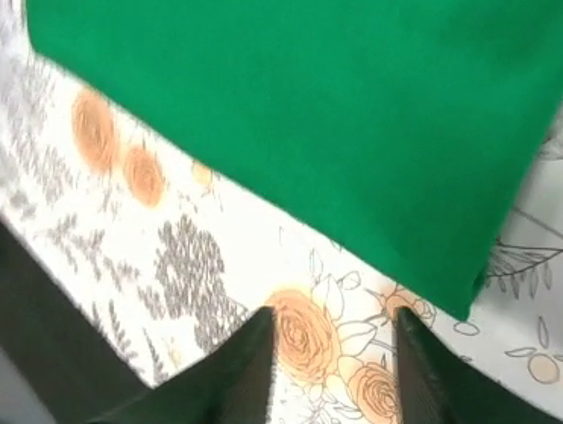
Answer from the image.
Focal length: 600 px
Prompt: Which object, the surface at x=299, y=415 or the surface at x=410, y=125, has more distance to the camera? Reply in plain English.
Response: The surface at x=299, y=415 is the farther one.

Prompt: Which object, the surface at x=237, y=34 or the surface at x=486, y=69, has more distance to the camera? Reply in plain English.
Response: The surface at x=237, y=34 is the farther one.

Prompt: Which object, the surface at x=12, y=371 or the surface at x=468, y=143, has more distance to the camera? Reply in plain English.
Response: The surface at x=12, y=371 is the farther one.

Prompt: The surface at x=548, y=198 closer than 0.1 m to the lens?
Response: no

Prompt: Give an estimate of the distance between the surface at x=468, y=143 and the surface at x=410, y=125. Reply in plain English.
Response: It's about 0.02 m.

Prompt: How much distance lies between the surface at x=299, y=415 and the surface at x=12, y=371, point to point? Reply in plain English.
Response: Around 0.31 m.

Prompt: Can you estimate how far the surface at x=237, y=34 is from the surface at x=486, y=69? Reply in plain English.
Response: ~0.09 m

